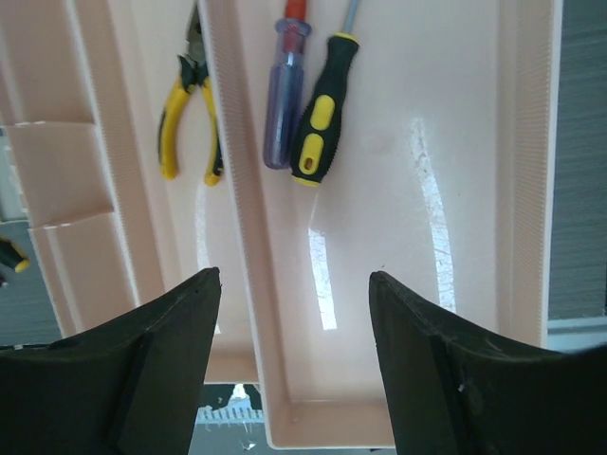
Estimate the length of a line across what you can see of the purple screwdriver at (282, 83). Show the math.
True span ≈ 1.9 cm
Edges: (269, 82), (302, 86)
Span in the image = √((302 - 269)² + (86 - 82)²) = 33 px
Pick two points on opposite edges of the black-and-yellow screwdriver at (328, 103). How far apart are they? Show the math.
True span ≈ 8.3 cm
Edges: (302, 183), (351, 35)
Span in the image = √((351 - 302)² + (183 - 35)²) = 156 px
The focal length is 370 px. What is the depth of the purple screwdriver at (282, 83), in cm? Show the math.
Distance from the camera = focal length · true span / span in the image = 370 · 1.9 / 33 = 21.3 cm
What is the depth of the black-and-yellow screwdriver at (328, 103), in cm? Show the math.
Distance from the camera = focal length · true span / span in the image = 370 · 8.3 / 156 = 19.7 cm
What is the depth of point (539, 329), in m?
0.197
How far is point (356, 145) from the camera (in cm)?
22.4
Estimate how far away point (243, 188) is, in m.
0.215
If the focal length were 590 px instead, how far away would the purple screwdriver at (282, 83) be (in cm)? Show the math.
Distance from the camera = focal length · true span / span in the image = 590 · 1.9 / 33 = 34.0 cm
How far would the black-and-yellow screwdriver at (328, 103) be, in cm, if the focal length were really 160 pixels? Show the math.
Distance from the camera = focal length · true span / span in the image = 160 · 8.3 / 156 = 8.5 cm
